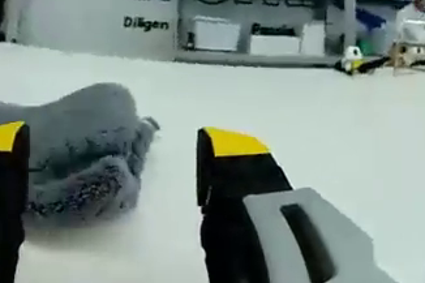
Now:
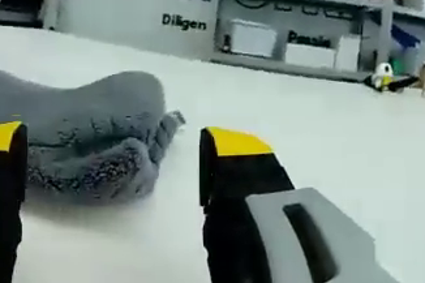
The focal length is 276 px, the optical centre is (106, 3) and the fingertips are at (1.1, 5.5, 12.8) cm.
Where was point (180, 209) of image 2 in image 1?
[166, 219]
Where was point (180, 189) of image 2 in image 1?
[162, 200]
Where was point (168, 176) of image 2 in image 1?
[151, 186]
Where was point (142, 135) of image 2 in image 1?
[119, 148]
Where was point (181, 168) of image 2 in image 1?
[162, 176]
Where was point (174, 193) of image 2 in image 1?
[158, 203]
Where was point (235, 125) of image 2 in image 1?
[228, 125]
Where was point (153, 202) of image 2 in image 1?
[138, 215]
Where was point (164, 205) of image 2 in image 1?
[150, 216]
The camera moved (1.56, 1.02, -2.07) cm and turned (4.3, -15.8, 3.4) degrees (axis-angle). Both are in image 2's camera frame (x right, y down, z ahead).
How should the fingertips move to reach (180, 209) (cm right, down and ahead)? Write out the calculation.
In image 1: (166, 219)
Lens distortion: too large to triangulate
Depth by eye ≈ 13.4 cm
Right of the camera ≈ 4.7 cm
Down from the camera ≈ 13.0 cm
From the fingertips = (right, down, depth) - fingertips = (4.7, 13.0, 13.4) - (1.1, 5.5, 12.8) = (3.6, 7.5, 0.6) cm
Between the fingers? no
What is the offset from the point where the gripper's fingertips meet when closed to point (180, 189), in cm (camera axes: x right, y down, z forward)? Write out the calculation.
In image 1: (162, 200)
Lens distortion: too large to triangulate
Depth by eye ≈ 15.9 cm
Right of the camera ≈ 5.3 cm
Down from the camera ≈ 13.2 cm
From the fingertips = (right, down, depth) - fingertips = (5.3, 13.2, 15.9) - (1.1, 5.5, 12.8) = (4.2, 7.7, 3.1) cm
Between the fingers? no
